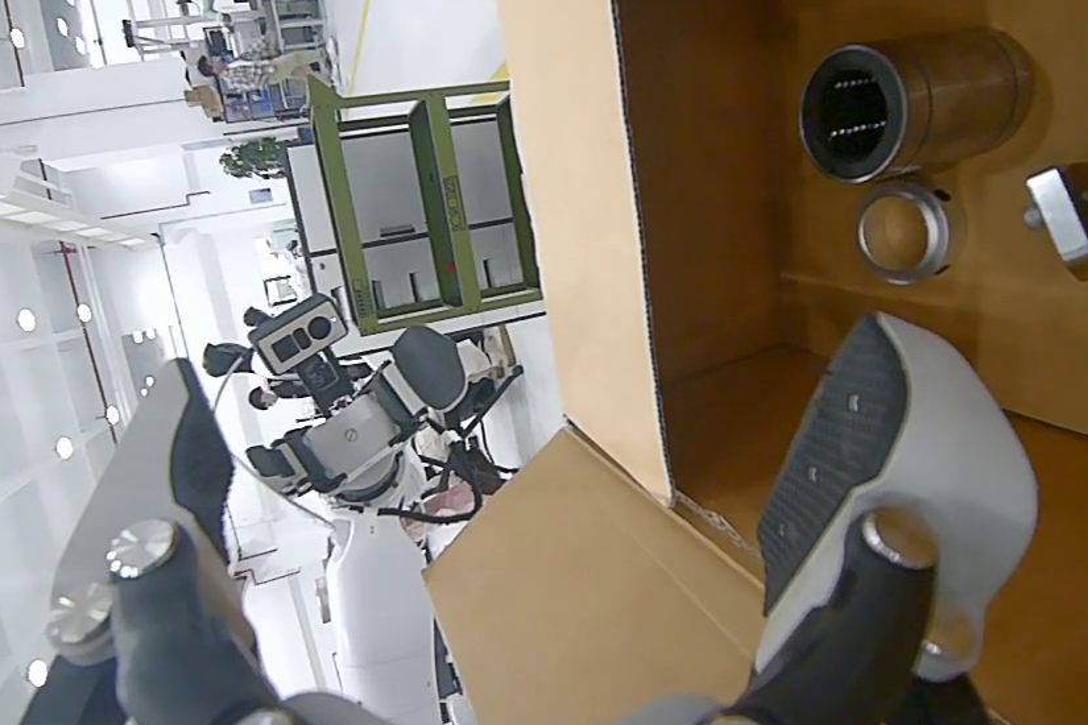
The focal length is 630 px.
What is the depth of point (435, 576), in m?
0.351
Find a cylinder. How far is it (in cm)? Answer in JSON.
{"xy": [936, 98], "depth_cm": 20.6}
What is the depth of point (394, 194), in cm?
196.9
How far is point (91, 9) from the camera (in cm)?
516.3
